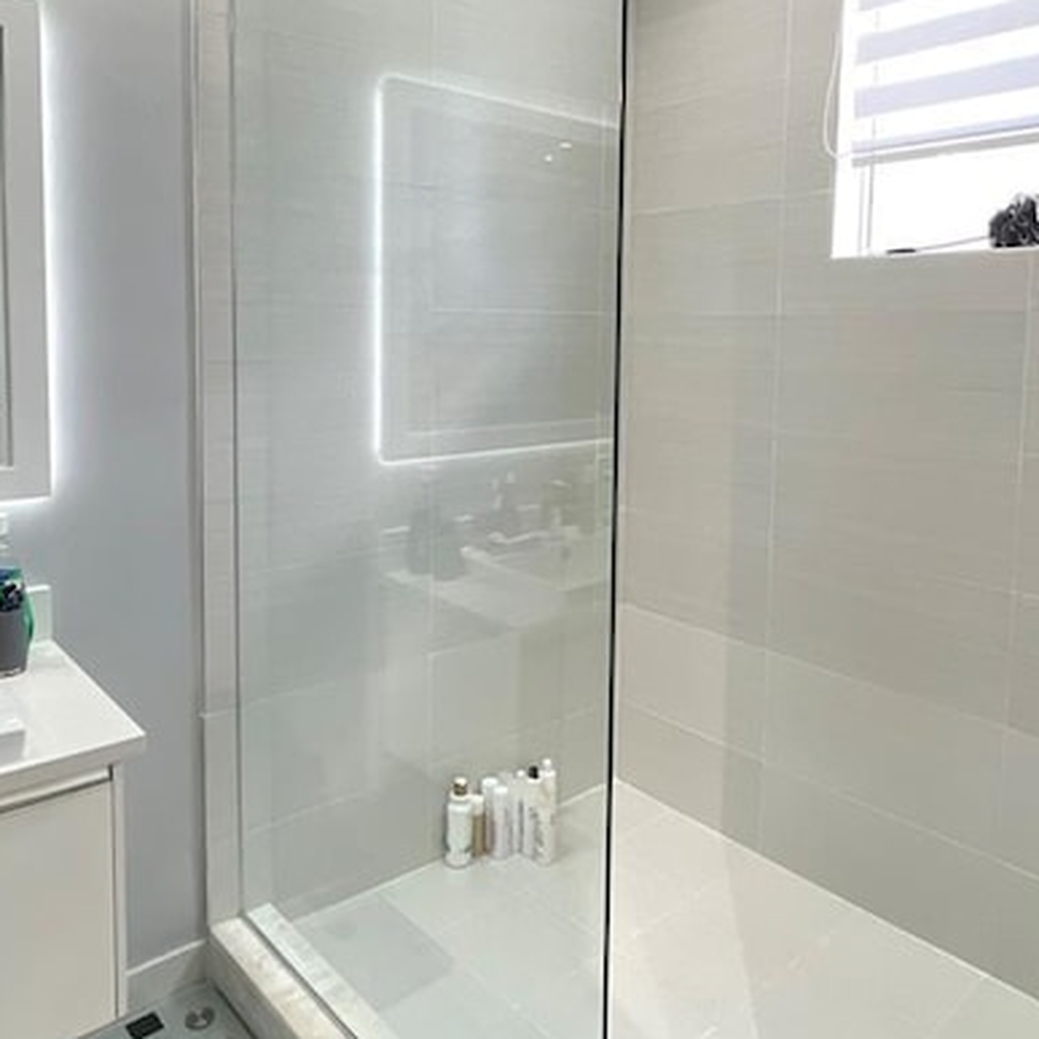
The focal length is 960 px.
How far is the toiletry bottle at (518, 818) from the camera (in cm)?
213.7
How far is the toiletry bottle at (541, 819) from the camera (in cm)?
209.6
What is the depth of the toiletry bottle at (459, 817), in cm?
219.9
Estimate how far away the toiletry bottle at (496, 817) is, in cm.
217.8
